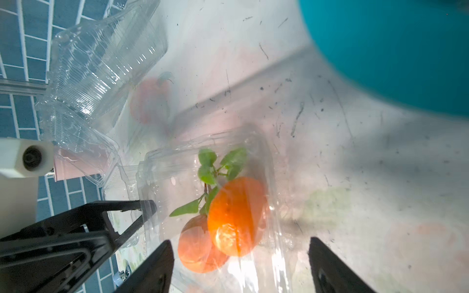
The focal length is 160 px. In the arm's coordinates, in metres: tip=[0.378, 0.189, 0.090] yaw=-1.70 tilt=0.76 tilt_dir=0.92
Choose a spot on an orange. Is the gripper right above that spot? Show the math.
Orange: pixel (238, 211)
Spot straight below the gripper: (291, 201)
Gap right in the picture ≈ -0.025 m
Gap up in the picture ≈ 0.001 m
Picture right, in the arm's axes = (cos(yaw), sin(yaw)) = (cos(-1.70), sin(-1.70)) = (-0.129, -0.992)
Picture up, in the arm's axes = (-sin(yaw), cos(yaw)) = (0.992, -0.129)
Move = gap right * picture right + gap up * picture up = -0.025 * (-0.129, -0.992) + 0.001 * (0.992, -0.129) = (0.004, 0.025) m
New position = tip + move = (0.378, 0.189) + (0.004, 0.025) = (0.382, 0.214) m
Distance to move = sqrt(0.004^2 + 0.025^2) = 0.025 m
Lined up (within 0.02 m)? 0.025 >= 0.02, so no
